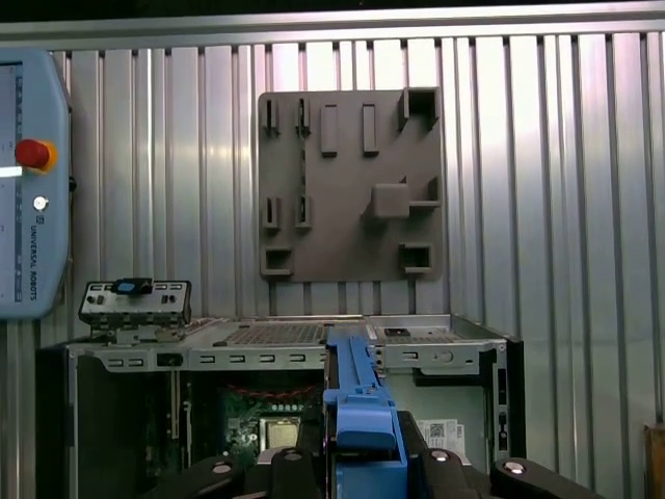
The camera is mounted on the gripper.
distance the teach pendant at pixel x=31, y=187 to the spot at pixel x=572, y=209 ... 600 millimeters
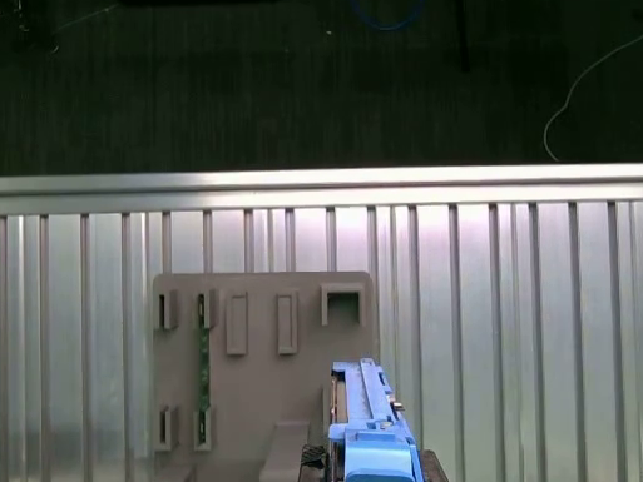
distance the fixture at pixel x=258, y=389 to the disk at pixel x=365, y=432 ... 346 millimeters
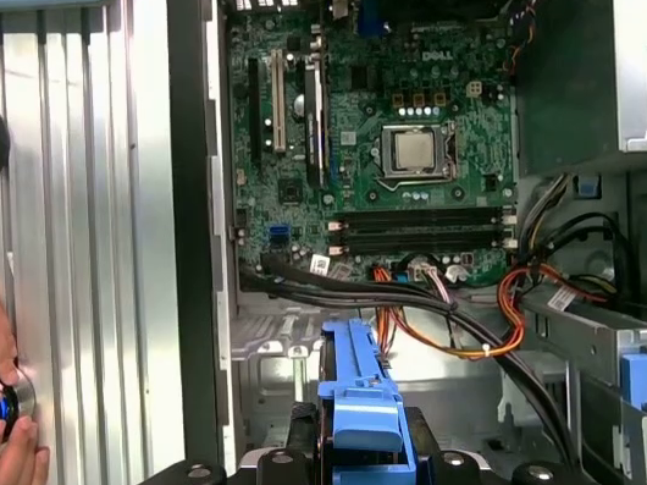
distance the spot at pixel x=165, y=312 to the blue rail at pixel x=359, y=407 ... 354 millimeters
